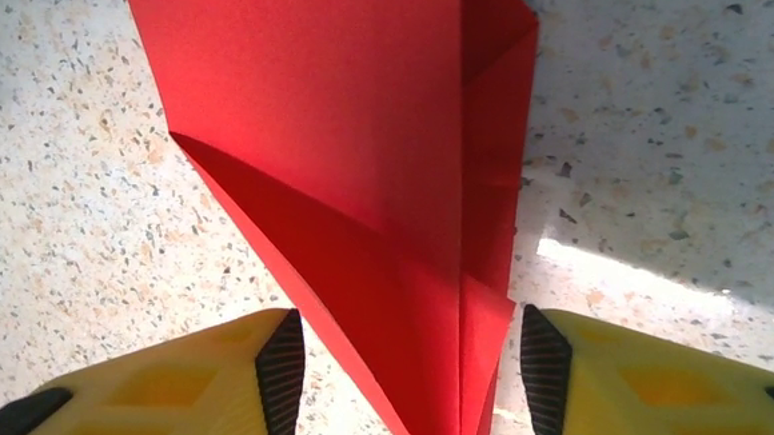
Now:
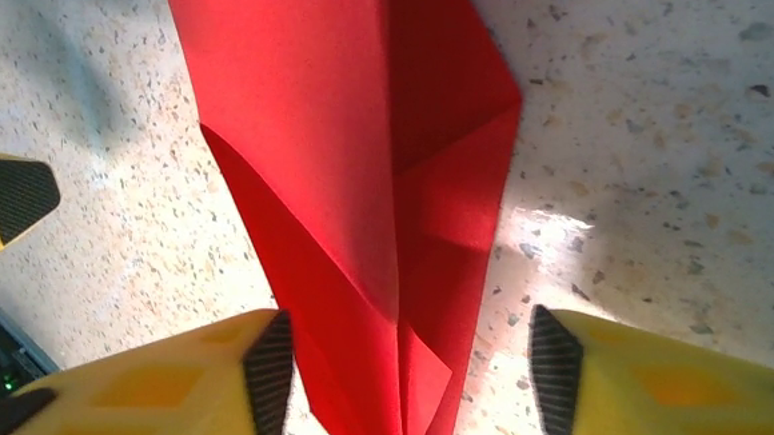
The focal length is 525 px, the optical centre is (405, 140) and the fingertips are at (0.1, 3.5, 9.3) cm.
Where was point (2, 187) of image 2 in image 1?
out of view
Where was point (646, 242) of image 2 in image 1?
[631, 159]
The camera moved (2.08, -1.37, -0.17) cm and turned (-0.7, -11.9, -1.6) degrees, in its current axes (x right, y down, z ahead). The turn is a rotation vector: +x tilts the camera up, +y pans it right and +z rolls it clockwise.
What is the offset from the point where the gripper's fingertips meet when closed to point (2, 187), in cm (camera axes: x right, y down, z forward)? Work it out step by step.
In image 1: out of view, so can't triangulate
Depth ≈ 16.1 cm
Right of the camera ≈ -12.6 cm
Down from the camera ≈ 1.5 cm
Offset = (right, down, depth) − fingertips = (-12.6, 1.5, 16.1) − (0.1, 3.5, 9.3) = (-12.7, -2.0, 6.8) cm
Would closing now pinch that exact spot? no
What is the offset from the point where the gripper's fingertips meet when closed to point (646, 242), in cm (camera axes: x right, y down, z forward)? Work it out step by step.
In image 1: (631, 159)
Lens distortion: small
Corrected for the turn = (631, 159) rotated by (0.7, 11.9, 1.6) degrees = (774, 163)
Parallax in x = 774 − 646 = 128 px
Pixels from centre = 774 − 405 = 369 px
Depth = (focal length × move right − pixels from centre × move ahead) / parallax = (525 × 2.08 − 369 × (-0.17)) / 128 = (1092 − (-62.73)) / 128 = 1154.73 / 128 = 9.0 cm
Right of the camera = (x − centre x) × depth / focal length = (646 − 405) × 9.0 / 525 = 4.1 cm
Down from the camera = (y − centre y) × depth / focal length = (242 − 140) × 9.0 / 525 = 1.7 cm
Offset = (right, down, depth) − fingertips = (4.1, 1.7, 9.0) − (0.1, 3.5, 9.3) = (4.0, -1.8, -0.3) cm
Would closing now pinch that exact spot? maybe
